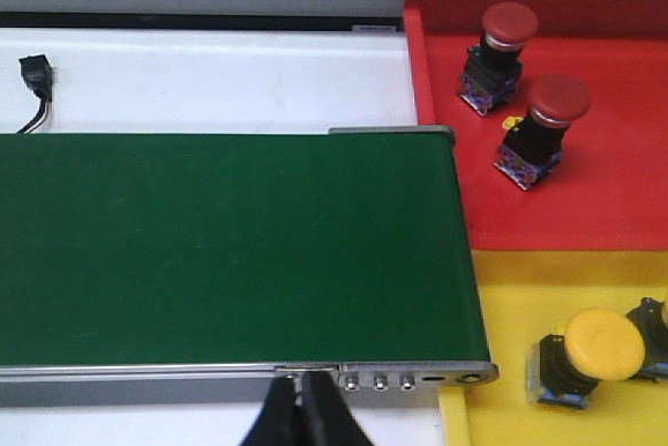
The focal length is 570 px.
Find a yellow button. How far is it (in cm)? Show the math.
Position in the image: (606, 349)
Edge pixels: (604, 309), (604, 379)
Size in the image = 379 - 309 = 70 px
True size ≈ 3.6 cm
Distance from the camera = focal length * true size / size in the image = 570 * 3.6 / 70 = 29.3 cm
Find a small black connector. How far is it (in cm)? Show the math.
Position in the image: (37, 72)
Edge pixels: (35, 55), (39, 98)
Size in the image = sqrt((39 - 35)^2 + (98 - 55)^2) = 43 px
True size ≈ 3.5 cm
Distance from the camera = focal length * true size / size in the image = 570 * 3.5 / 43 = 46.4 cm
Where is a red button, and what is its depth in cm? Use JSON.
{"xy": [560, 97], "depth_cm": 35.7}
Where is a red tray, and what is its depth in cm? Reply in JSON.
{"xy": [606, 199], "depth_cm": 41.2}
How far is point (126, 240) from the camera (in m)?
0.32
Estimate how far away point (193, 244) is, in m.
0.32
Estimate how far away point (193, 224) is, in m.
0.32
